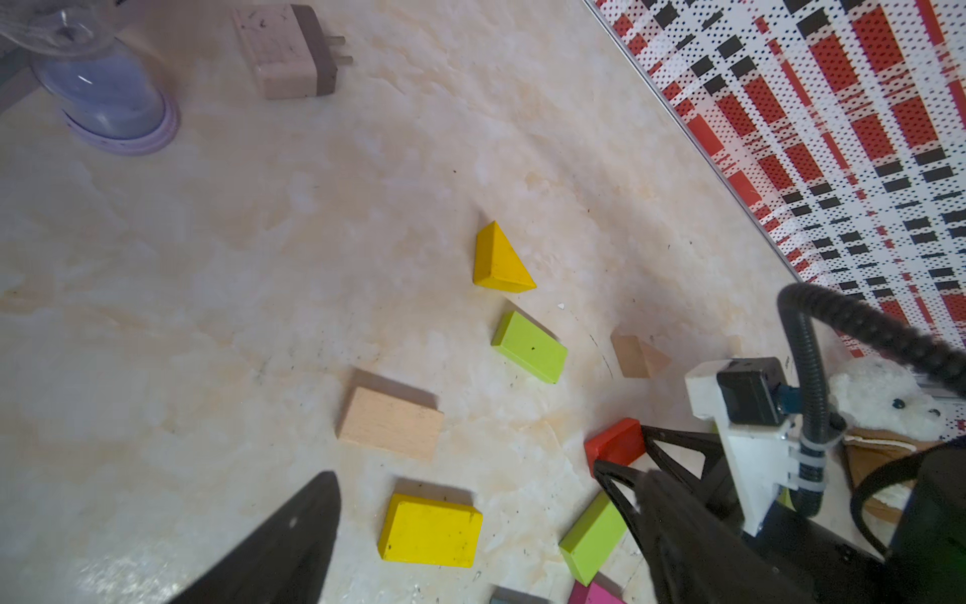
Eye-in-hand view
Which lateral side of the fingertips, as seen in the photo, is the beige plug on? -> left
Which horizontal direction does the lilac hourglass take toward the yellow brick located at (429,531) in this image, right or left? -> right
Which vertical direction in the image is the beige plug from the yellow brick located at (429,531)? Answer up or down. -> up
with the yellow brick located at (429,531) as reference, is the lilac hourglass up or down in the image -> up
